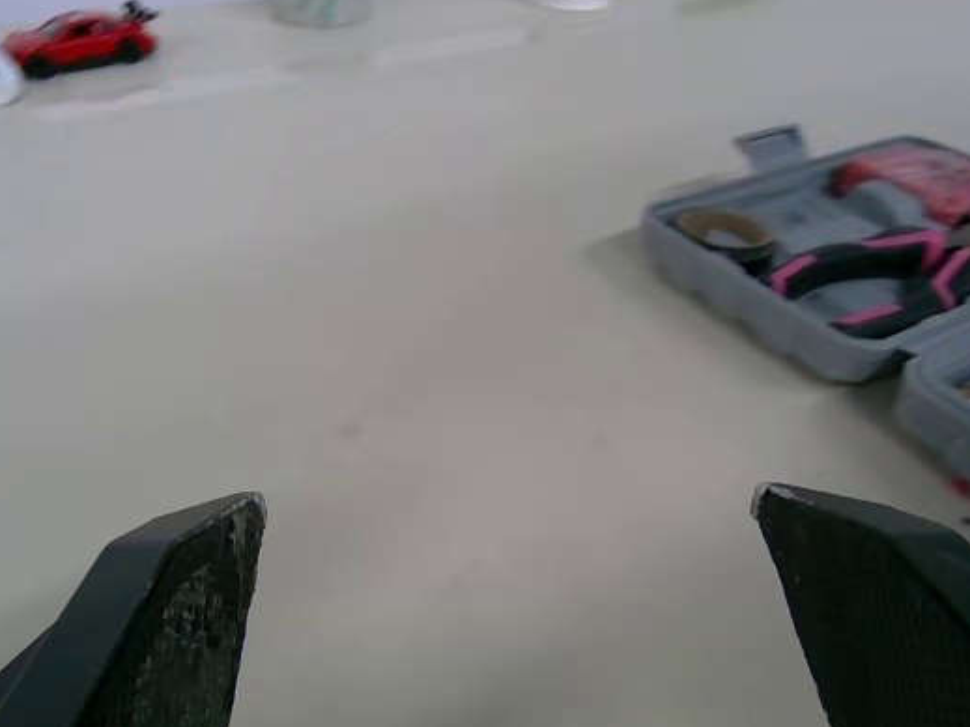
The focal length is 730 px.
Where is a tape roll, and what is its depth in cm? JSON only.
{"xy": [724, 232], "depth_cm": 30.5}
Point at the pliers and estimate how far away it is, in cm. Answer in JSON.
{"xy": [939, 266], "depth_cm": 29.7}
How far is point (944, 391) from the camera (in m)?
0.229
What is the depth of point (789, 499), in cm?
9.5
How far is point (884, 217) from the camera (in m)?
0.332
